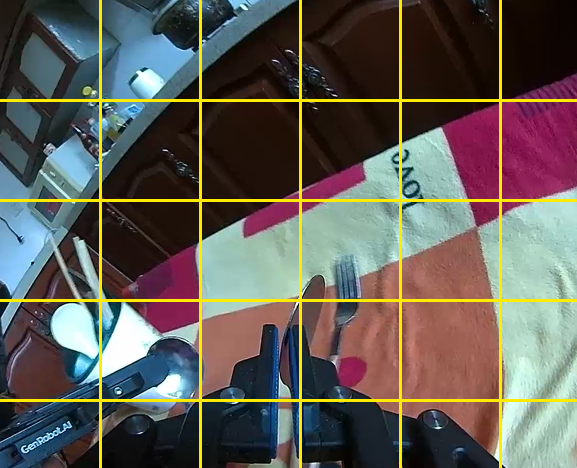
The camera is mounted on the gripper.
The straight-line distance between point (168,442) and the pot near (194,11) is 0.91 metres.
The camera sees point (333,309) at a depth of 0.26 metres.
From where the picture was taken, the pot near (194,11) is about 0.64 metres away.
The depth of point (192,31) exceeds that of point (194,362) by 0.50 metres.
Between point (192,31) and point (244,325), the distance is 0.79 metres.
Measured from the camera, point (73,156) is 1.23 metres away.
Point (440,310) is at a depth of 0.20 metres.
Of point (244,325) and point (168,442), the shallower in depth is point (168,442).
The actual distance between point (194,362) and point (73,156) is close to 1.53 metres.
